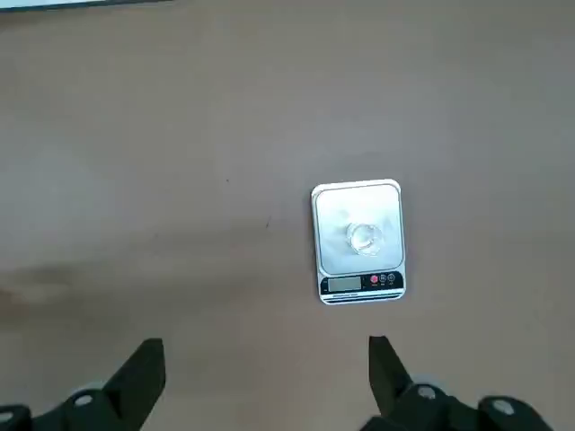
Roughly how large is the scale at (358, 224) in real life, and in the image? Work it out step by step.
True size ≈ 20.3 cm
Edge pixels: (355, 182), (363, 300)
Apparent size = √((363 - 355)² + (300 - 182)²) = 118 px
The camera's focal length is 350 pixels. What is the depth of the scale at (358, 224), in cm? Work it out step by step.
Distance = focal length · true size / apparent size = 350 · 20.3 / 118 = 60.2 cm
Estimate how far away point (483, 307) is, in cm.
60.7
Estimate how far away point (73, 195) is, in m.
0.591
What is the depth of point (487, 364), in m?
0.616
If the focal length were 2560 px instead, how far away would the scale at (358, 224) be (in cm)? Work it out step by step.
Distance = focal length · true size / apparent size = 2560 · 20.3 / 118 = 440.4 cm
